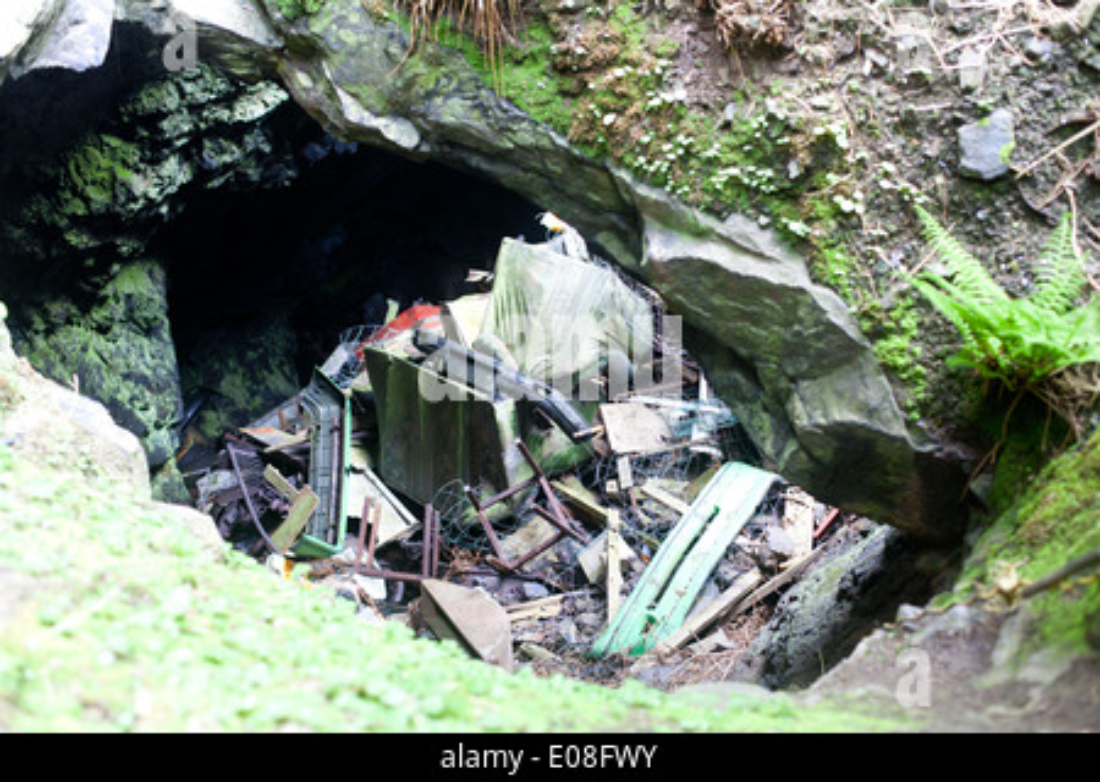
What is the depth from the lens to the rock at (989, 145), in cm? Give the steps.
Opposite edges: (994, 110), (994, 180)
Actual size across the line of sight ≈ 35.0 cm
Size in pixels = 180 − 110 = 70 px
Focal length ≈ 810 px
Depth = focal length × actual size / size in pixels = 810 × 35.0 / 70 = 405.0 cm
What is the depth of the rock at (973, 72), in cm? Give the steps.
Opposite edges: (972, 47), (971, 91)
Actual size across the line of sight ≈ 22.7 cm
Size in pixels = √((972 − 971)² + (91 − 47)²) = 44 px
Depth = focal length × actual size / size in pixels = 810 × 22.7 / 44 = 417.9 cm
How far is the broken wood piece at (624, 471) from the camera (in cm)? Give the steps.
Opposite edges: (622, 455), (627, 491)
Actual size across the line of sight ≈ 37.7 cm
Size in pixels = √((627 − 622)² + (491 − 455)²) = 36 px
Depth = focal length × actual size / size in pixels = 810 × 37.7 / 36 = 848.3 cm
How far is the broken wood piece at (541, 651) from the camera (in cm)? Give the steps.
Opposite edges: (517, 647), (561, 659)
Actual size across the line of sight ≈ 36.7 cm
Size in pixels = √((561 − 517)² + (659 − 647)²) = 46 px
Depth = focal length × actual size / size in pixels = 810 × 36.7 / 46 = 646.2 cm
